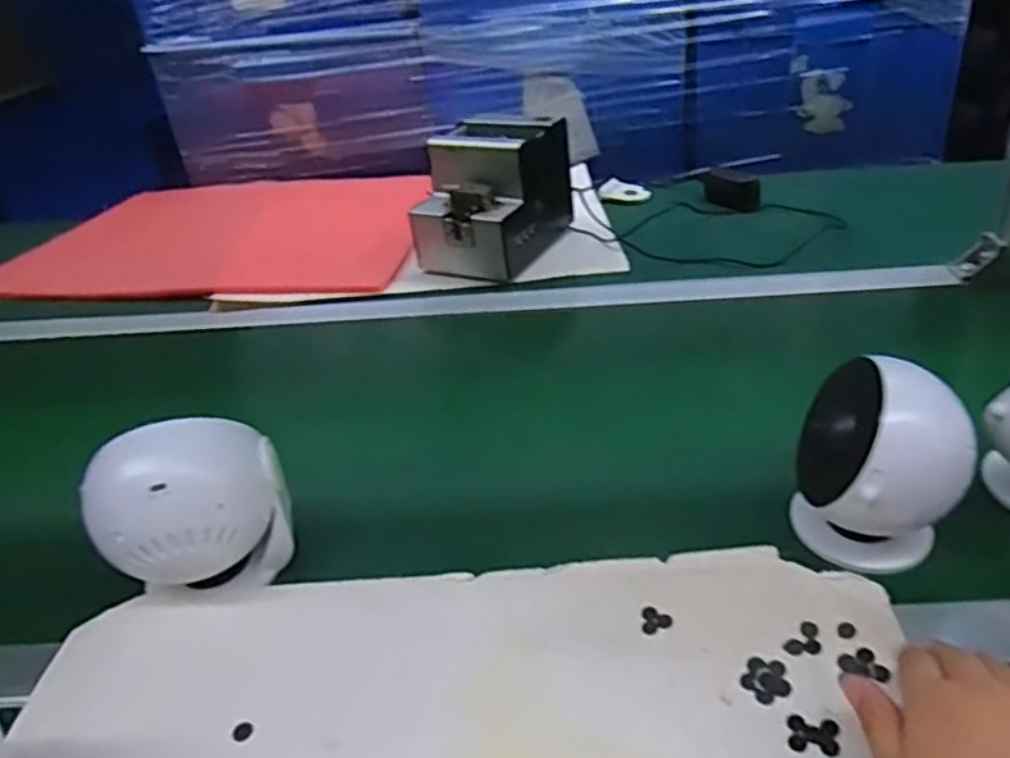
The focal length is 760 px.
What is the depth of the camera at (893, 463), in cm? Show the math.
Edges: (882, 354), (882, 574)
Actual size ≈ 13.6 cm
Size in pixels = 574 - 354 = 220 px
Depth = focal length * actual size / size in pixels = 760 * 13.6 / 220 = 47.0 cm
